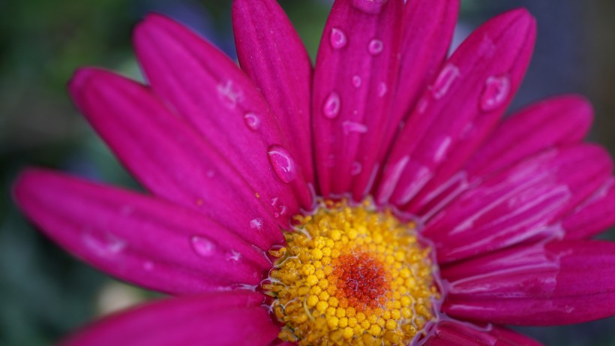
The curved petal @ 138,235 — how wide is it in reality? roughly 0.6 centimetres
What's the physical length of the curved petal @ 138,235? roughly 2.0 centimetres
